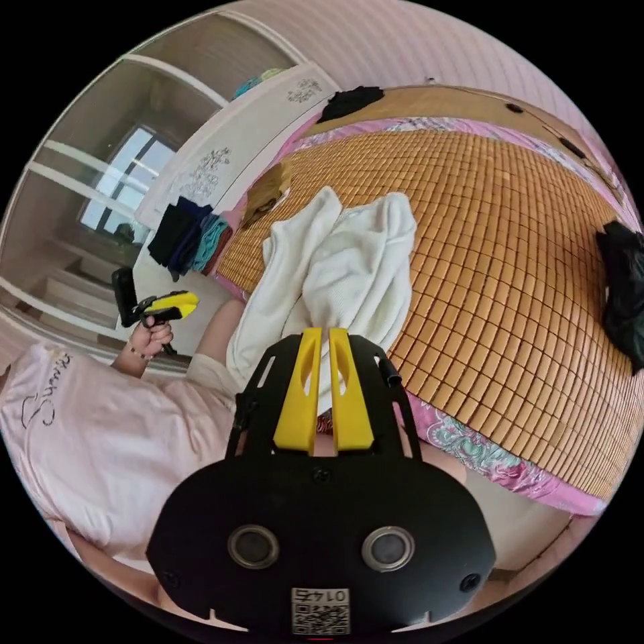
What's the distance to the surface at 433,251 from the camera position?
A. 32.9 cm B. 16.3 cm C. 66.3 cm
A.
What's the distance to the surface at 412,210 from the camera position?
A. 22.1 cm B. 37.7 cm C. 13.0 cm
B.
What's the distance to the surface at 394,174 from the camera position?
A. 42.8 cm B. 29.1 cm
A.
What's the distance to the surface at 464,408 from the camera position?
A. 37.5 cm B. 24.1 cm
B.
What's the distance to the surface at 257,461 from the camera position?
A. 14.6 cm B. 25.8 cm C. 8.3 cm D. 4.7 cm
D.
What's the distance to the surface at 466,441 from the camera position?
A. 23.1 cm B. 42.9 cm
A.
